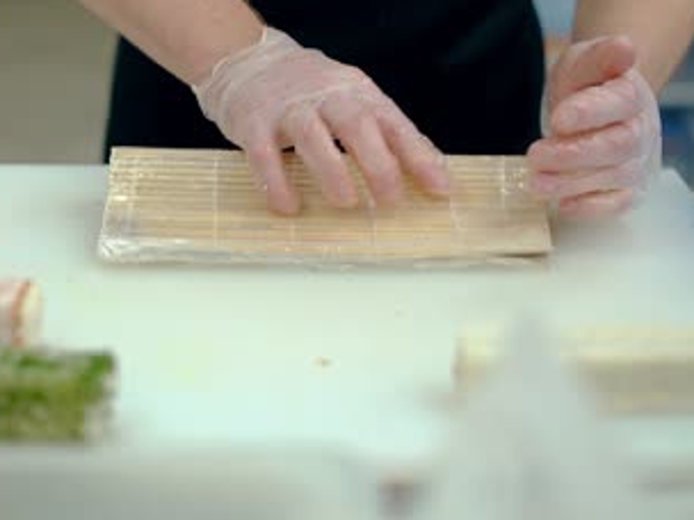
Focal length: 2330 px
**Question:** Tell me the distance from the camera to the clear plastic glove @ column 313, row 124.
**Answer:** 1.36 m.

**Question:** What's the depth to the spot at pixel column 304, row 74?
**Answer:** 1.40 m.

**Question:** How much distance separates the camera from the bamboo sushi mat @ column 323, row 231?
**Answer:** 1.38 m.

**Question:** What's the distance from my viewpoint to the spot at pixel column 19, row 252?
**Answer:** 1.37 m.

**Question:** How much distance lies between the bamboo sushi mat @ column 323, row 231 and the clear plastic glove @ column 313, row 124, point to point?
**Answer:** 0.07 m.

